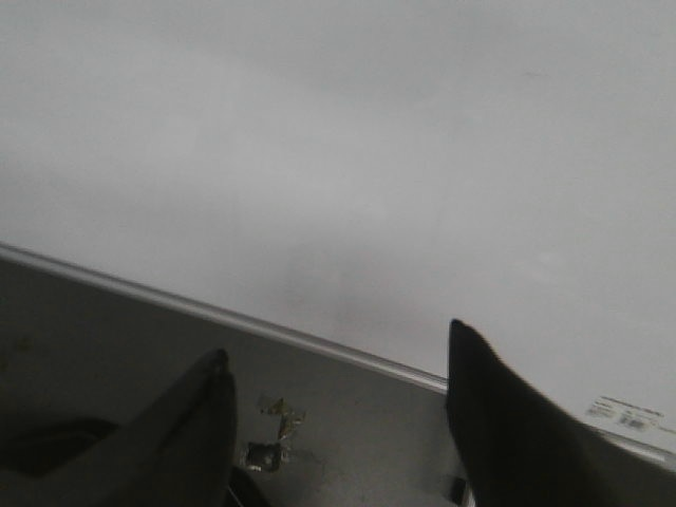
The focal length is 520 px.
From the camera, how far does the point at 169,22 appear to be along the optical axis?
28.1cm

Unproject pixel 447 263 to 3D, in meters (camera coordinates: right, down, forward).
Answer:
(0.073, 0.014, 0.337)

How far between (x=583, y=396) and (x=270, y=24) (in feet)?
1.08

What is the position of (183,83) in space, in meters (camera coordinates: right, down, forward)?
(-0.087, -0.091, 0.302)

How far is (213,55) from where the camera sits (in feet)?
0.94

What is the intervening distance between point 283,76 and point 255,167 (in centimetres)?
6.4

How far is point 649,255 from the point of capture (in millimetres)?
298

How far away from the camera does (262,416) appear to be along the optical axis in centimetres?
105.0

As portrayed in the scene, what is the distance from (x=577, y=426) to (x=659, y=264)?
0.876 ft

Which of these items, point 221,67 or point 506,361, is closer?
point 221,67

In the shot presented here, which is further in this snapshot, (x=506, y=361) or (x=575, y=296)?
(x=506, y=361)

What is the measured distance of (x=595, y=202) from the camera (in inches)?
11.28

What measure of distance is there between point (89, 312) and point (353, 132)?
983 mm

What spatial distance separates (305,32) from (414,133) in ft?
0.26

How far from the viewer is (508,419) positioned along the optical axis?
0.270 ft

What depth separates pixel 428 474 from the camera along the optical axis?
3.379 ft

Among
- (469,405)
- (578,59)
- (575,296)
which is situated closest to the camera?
(469,405)

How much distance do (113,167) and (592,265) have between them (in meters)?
0.31

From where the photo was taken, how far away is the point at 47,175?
371mm

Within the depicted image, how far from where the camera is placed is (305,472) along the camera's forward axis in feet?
3.35

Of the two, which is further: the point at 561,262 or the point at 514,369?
the point at 514,369

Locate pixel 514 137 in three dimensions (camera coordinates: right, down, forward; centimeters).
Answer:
(9.5, -5.5, 27.5)

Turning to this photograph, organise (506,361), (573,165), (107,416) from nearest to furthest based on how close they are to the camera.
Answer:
(573,165), (506,361), (107,416)
